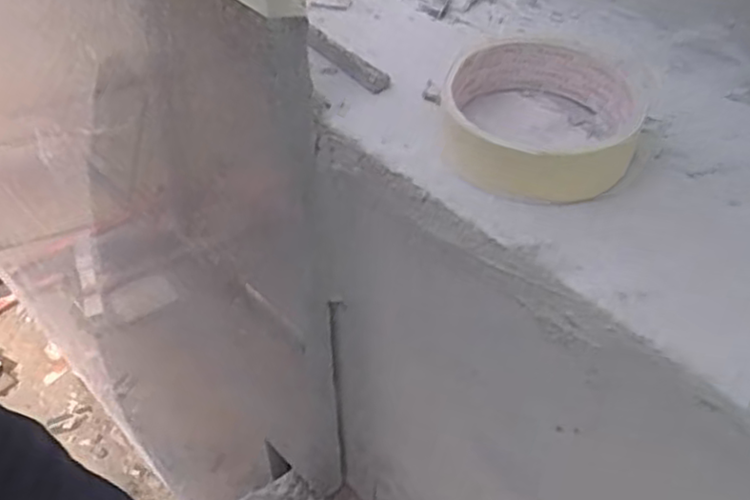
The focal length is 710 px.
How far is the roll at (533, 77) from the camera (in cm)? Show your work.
Edge pixels: (441, 114), (646, 114)
Actual size ≈ 8.6 cm
Size in pixels = 646 - 441 = 205 px
Distance = focal length · actual size / size in pixels = 710 · 8.6 / 205 = 29.8 cm
